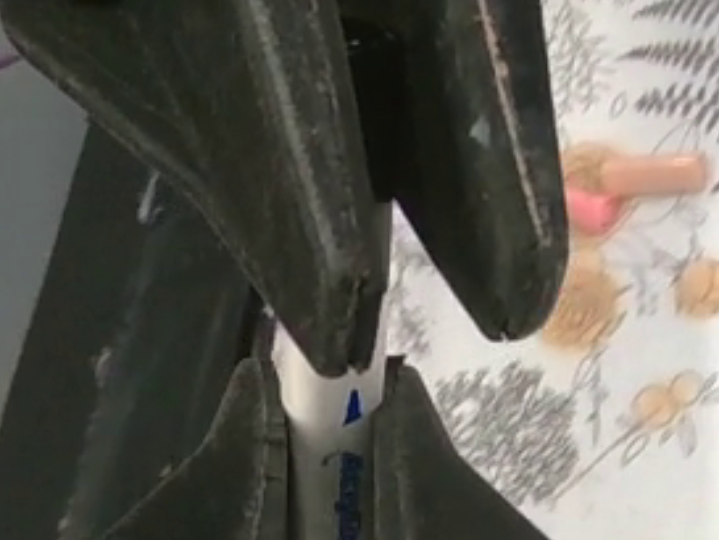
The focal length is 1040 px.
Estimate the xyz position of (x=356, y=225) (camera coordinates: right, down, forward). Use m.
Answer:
(0.000, -0.004, 0.095)

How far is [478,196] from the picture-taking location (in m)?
0.101

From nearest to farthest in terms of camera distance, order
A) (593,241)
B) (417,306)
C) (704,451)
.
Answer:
(704,451) → (593,241) → (417,306)

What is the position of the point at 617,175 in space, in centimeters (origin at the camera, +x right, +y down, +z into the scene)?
(8.3, -3.0, 33.2)

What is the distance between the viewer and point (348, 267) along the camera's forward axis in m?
0.095

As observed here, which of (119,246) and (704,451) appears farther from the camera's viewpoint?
(119,246)

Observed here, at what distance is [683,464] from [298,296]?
21.0cm

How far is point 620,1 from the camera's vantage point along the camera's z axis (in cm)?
36.9

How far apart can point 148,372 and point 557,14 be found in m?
0.207

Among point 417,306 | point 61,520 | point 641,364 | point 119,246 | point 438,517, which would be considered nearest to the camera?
point 438,517

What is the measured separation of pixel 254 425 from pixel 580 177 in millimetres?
247

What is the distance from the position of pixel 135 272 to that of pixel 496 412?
185mm

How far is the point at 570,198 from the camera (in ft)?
1.096

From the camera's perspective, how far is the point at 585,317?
31.9 centimetres

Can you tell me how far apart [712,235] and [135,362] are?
225mm

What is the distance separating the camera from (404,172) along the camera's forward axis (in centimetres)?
11.0

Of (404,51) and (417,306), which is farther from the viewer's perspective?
(417,306)

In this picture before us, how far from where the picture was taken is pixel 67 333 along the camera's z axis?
442mm

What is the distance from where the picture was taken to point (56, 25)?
0.132 metres

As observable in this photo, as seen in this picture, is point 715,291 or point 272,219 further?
point 715,291

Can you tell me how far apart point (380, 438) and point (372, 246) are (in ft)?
0.088

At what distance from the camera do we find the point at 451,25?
0.099m

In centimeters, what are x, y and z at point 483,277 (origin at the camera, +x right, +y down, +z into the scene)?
(1.2, 0.1, 10.3)
